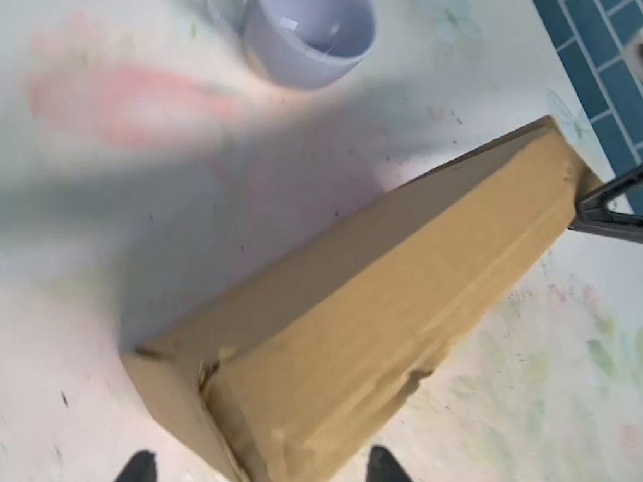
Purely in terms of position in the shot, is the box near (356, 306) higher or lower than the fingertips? higher
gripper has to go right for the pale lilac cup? yes
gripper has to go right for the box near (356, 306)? yes
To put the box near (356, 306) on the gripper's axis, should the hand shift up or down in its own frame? down
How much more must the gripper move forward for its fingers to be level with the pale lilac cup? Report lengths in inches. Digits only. 15.1
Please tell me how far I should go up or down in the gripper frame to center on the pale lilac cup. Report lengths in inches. up by 2.5
